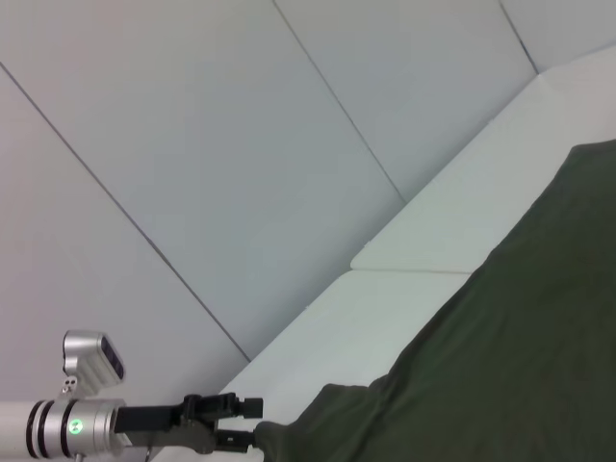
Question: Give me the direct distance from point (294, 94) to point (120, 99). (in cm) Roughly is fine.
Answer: Approximately 27 centimetres.

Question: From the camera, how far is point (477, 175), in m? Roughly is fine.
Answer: Estimated at 0.92 metres.

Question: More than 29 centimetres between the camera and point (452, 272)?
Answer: yep

